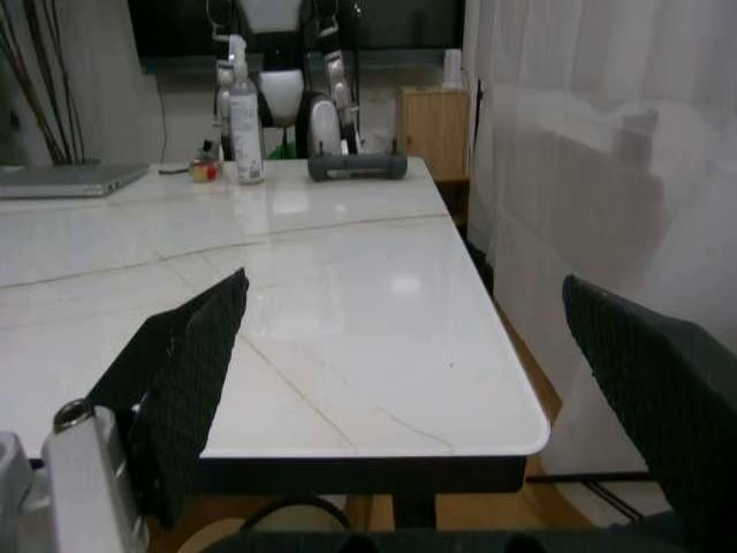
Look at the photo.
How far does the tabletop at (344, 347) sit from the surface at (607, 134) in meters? The tabletop at (344, 347) lies at a distance from the surface at (607, 134) of about 1.1m.
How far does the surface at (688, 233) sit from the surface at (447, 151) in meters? The surface at (688, 233) lies at a distance from the surface at (447, 151) of about 1.7m.
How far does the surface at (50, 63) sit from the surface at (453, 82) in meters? The surface at (50, 63) lies at a distance from the surface at (453, 82) of about 2.6m.
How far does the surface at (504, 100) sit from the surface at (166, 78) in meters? The surface at (504, 100) lies at a distance from the surface at (166, 78) of about 2.2m.
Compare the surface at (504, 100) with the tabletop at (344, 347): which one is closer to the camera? Looking at the surface at (504, 100) and the tabletop at (344, 347), what sits nearer the lens is the tabletop at (344, 347).
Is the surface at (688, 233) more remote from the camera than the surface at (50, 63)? no
